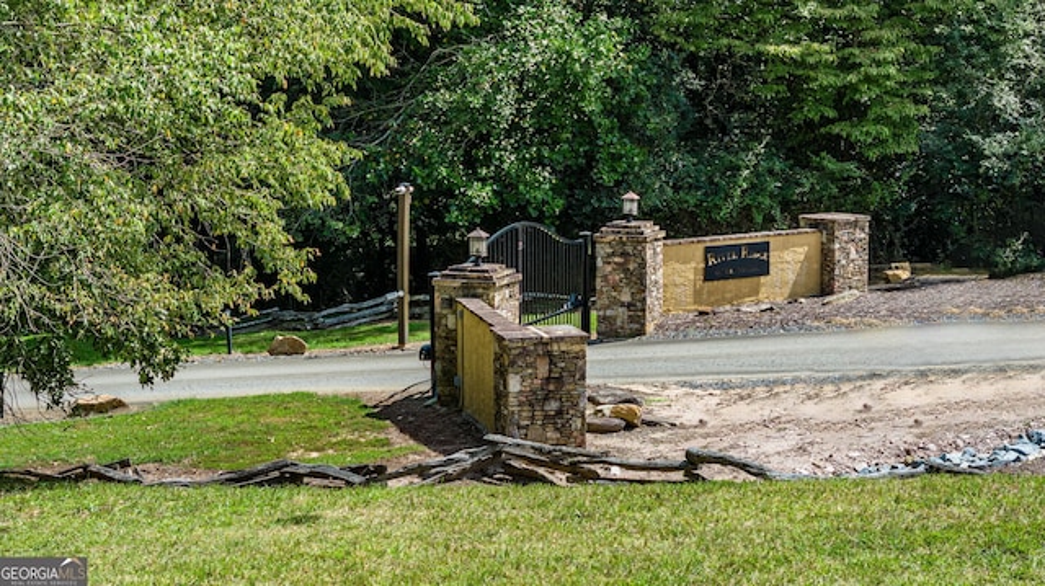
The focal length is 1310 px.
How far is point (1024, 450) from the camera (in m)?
12.633
